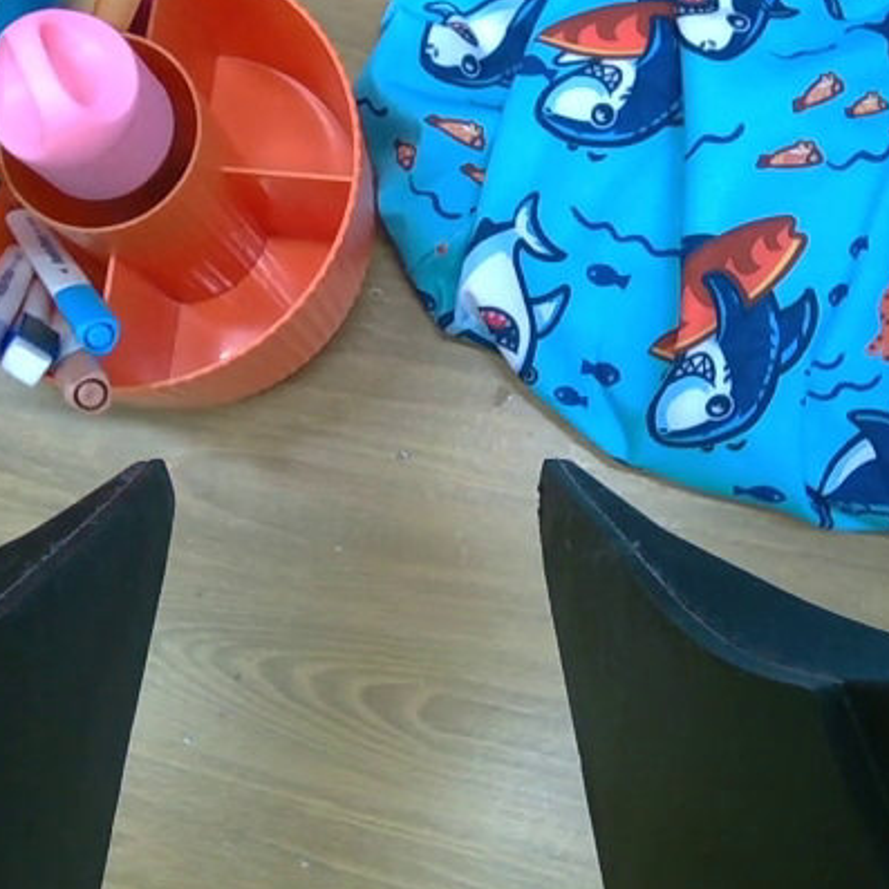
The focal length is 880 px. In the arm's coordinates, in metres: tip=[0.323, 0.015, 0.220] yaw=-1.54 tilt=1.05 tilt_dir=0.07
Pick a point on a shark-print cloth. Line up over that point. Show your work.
Shark-print cloth: at (762, 209)
Going straight down, the gripper lands at: (414, 506)
Error right in the image: about 0.127 m
Error up in the image: about 0.100 m
Image right, in the arm's axes = (cos(yaw), sin(yaw)) = (cos(-1.54), sin(-1.54)) = (0.031, -1.000)
Image up, in the arm's axes = (-sin(yaw), cos(yaw)) = (1.000, 0.031)
Move = error right * image right + error up * image up = 0.127 * (0.031, -1.000) + 0.100 * (1.000, 0.031) = (0.104, -0.124) m
New position = tip + move = (0.323, 0.015) + (0.104, -0.124) = (0.427, -0.109) m
Length of the move = sqrt(0.104^2 + (-0.124)^2) = 0.162 m
Lined up before moving (within 0.02 m)? 0.162 >= 0.02, so no
